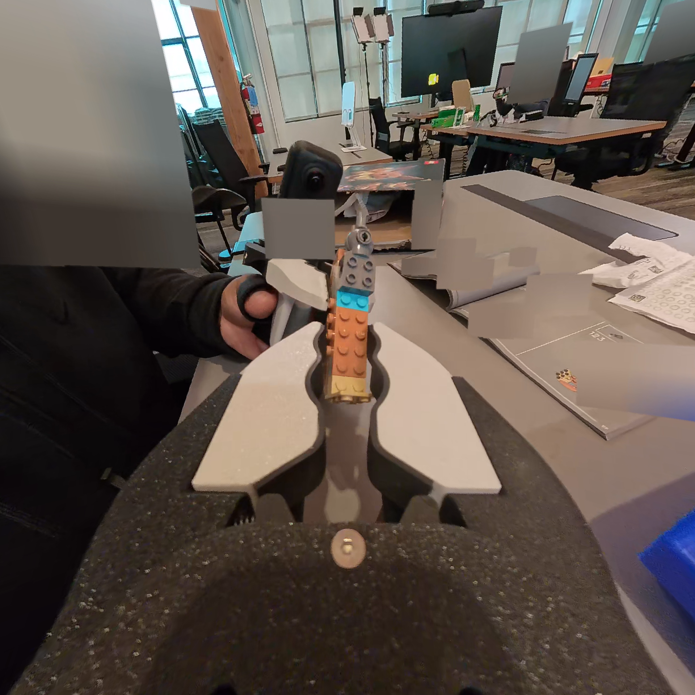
Please determine how far apart the grey table near (579, 467) and the open booklet near (545, 357) are.
=> 11.0 centimetres
The grey table near (579, 467) is less than 30 centimetres from camera, true? Yes or no?
=> yes
Which of the two, the open booklet near (545, 357) or the spot at (581, 93), is further from the camera?
=> the spot at (581, 93)
Which one is farther, camera-wise: the spot at (479, 626) or the spot at (33, 406)?
=> the spot at (33, 406)
Judging by depth only, is the spot at (360, 158) nearer to the viewer than the spot at (217, 335)? Yes or no?
=> no
Depth-wise, how much farther is the spot at (646, 213) than the spot at (192, 598)?
=> 45.9 centimetres
Please compute the straight-line distance between the spot at (192, 598) and the spot at (646, 213).
=> 75.7 centimetres
